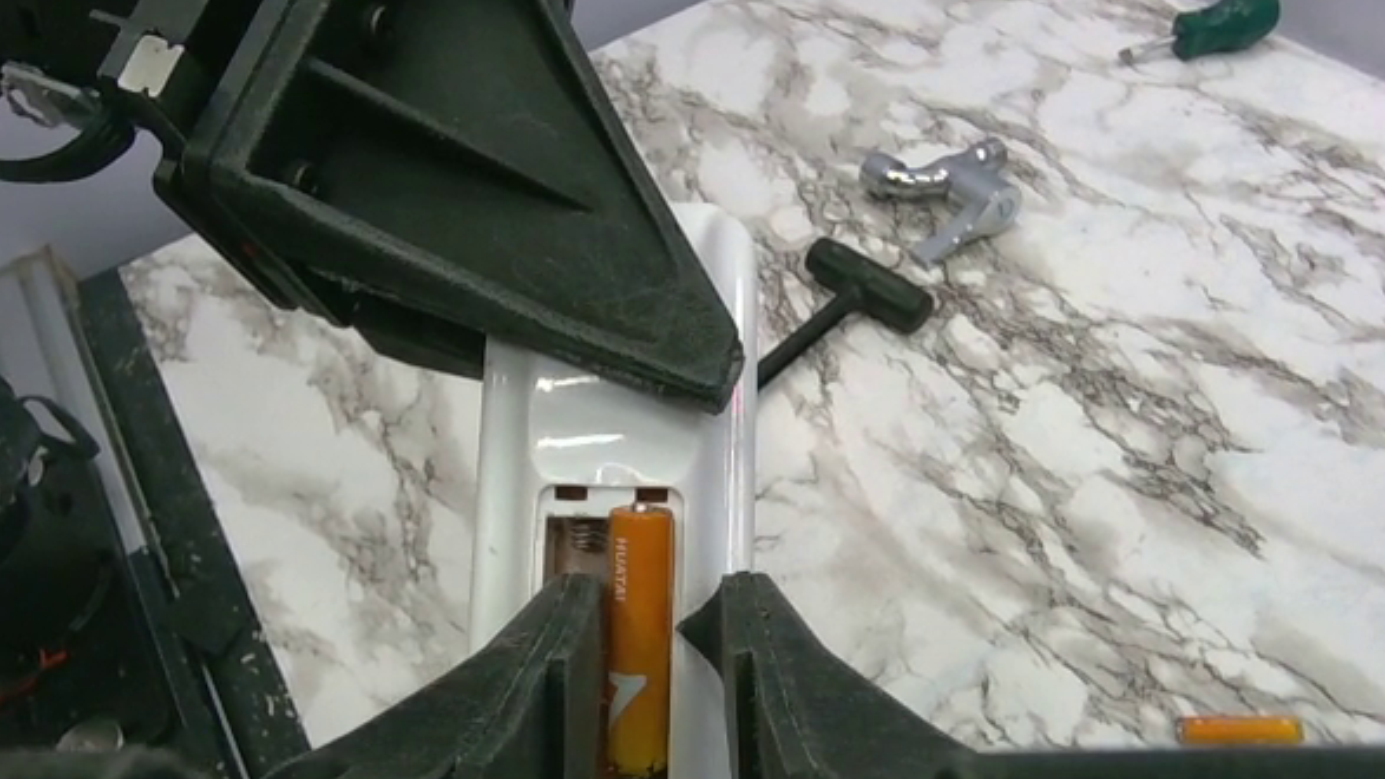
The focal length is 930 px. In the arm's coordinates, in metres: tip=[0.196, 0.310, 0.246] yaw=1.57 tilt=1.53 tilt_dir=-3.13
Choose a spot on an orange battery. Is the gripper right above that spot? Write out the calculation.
Orange battery: at (638, 669)
Going straight down, the gripper lands at: (662, 597)
Offset right in the image ≈ -0.004 m
Offset up in the image ≈ -0.011 m
Image right, in the arm's axes = (cos(yaw), sin(yaw)) = (cos(1.57), sin(1.57)) = (0.001, 1.000)
Image up, in the arm's axes = (-sin(yaw), cos(yaw)) = (-1.000, 0.001)
Move = offset right × image right + offset up × image up = -0.004 × (0.001, 1.000) + (-0.011) × (-1.000, 0.001) = (0.011, -0.004) m
New position = tip + move = (0.196, 0.310) + (0.011, -0.004) = (0.207, 0.306) m
Length of the move = √(0.011² + (-0.004)²) = 0.012 m
Lined up (within 0.02 m)? 0.012 < 0.02, so yes
